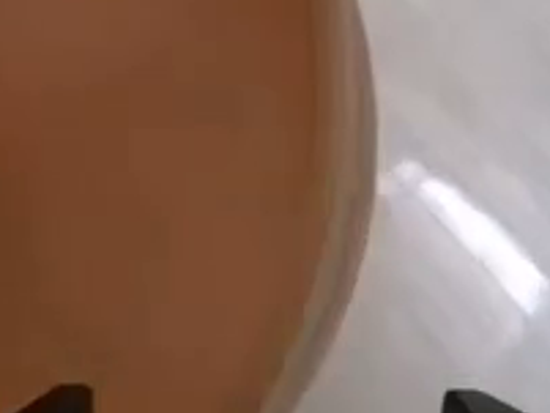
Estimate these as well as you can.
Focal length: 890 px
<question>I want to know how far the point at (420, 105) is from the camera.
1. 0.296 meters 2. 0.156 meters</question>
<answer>1.</answer>
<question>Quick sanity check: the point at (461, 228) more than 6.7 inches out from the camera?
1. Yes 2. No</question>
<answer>1.</answer>
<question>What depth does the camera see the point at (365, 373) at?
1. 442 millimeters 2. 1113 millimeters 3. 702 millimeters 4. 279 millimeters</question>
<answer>4.</answer>
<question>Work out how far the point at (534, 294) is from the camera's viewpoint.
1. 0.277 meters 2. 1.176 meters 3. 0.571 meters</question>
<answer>1.</answer>
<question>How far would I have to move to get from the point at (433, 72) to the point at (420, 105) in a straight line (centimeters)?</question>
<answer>1.2 centimeters</answer>
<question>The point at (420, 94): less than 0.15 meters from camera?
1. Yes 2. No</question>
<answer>2.</answer>
